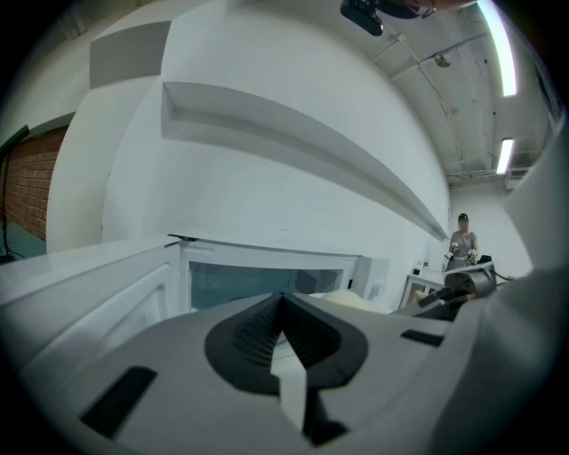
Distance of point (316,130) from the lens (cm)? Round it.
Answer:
49 cm
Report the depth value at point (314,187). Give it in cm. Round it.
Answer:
62 cm
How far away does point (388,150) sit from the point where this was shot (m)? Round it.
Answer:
0.63 m
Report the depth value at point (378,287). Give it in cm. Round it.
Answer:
25 cm
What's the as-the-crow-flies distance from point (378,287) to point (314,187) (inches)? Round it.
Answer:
19 in
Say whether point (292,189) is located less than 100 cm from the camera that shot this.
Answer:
yes
